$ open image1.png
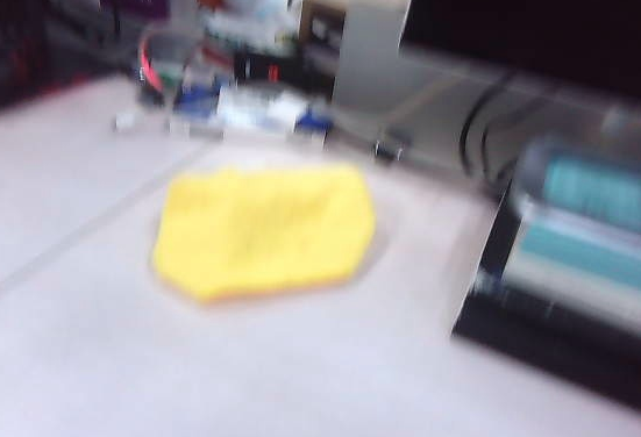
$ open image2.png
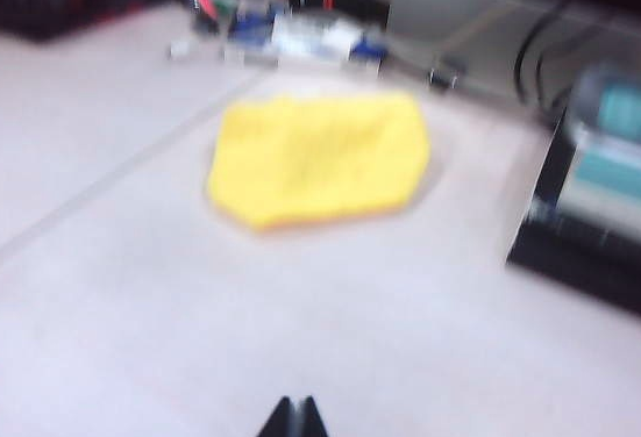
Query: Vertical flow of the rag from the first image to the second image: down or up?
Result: up
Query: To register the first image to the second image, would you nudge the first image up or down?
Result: up
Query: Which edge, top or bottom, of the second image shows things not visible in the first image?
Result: bottom
